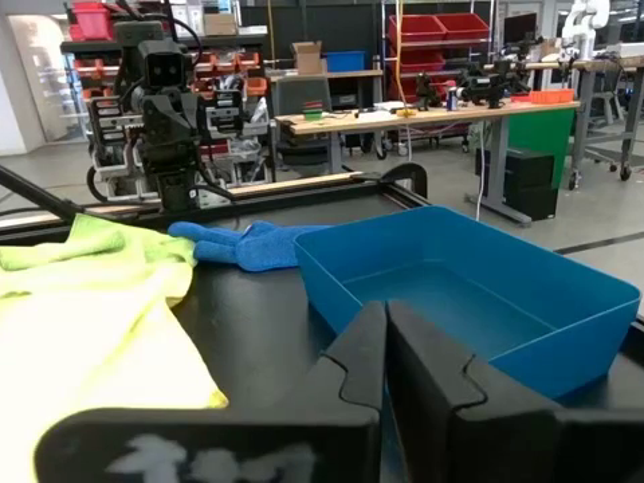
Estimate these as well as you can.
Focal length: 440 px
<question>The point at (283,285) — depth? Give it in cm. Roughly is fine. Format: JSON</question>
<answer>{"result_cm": 49}</answer>
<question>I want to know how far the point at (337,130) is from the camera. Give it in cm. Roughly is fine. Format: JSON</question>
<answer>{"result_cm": 220}</answer>
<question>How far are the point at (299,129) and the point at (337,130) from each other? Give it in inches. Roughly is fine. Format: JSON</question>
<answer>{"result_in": 7}</answer>
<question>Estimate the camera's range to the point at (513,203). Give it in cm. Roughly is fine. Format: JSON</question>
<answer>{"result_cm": 279}</answer>
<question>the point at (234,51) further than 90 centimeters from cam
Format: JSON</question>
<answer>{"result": true}</answer>
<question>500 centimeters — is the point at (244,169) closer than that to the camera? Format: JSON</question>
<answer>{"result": true}</answer>
